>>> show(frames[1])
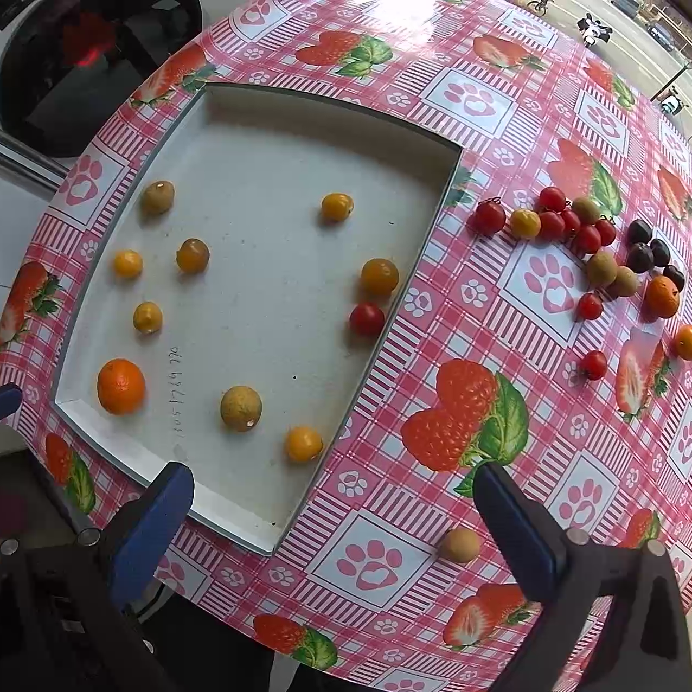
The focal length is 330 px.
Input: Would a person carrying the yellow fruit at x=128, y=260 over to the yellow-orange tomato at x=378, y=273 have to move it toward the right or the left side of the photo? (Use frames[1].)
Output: right
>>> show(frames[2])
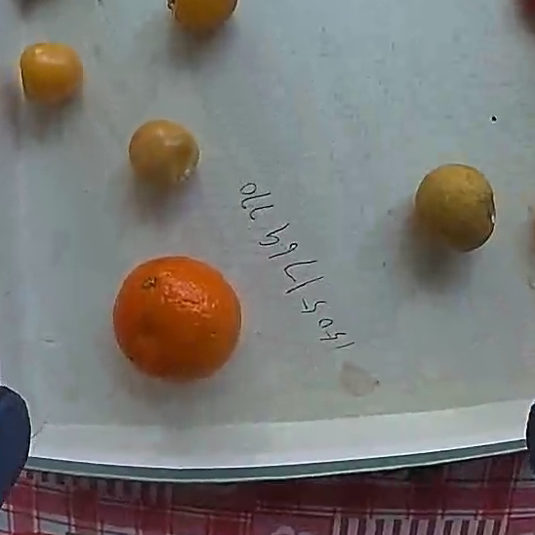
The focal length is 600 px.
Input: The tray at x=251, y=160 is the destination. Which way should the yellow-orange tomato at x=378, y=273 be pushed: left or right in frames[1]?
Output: left
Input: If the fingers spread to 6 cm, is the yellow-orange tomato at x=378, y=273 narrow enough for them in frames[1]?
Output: yes
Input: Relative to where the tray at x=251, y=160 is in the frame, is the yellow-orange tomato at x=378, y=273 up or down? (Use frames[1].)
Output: down
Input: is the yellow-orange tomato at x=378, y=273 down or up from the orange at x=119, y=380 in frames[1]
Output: up
